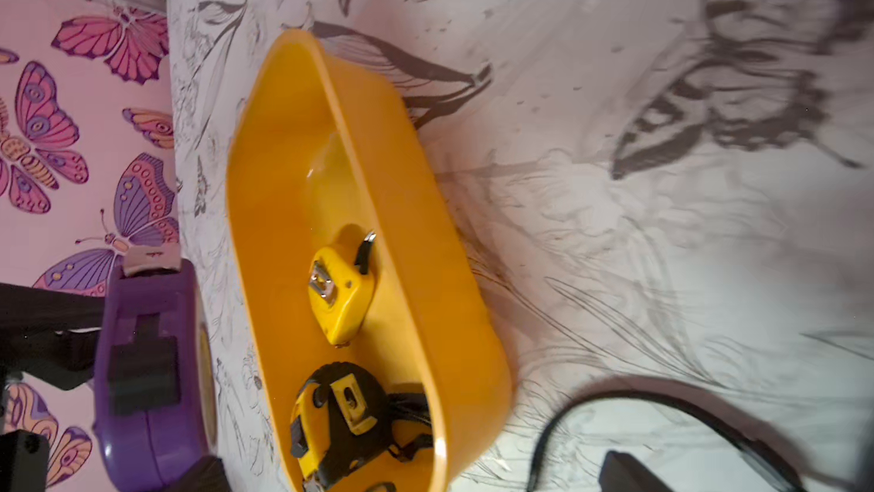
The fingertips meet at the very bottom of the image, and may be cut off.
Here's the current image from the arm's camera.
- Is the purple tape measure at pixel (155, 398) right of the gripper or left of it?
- Left.
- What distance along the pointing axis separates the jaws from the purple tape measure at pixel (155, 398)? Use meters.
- 0.027 meters.
